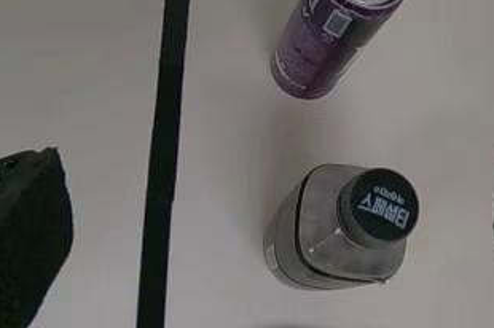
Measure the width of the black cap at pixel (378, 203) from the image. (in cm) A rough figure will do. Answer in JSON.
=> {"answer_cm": 4}
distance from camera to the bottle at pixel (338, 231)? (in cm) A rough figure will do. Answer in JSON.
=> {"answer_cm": 33}
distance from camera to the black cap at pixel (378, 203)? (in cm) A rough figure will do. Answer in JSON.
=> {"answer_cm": 32}
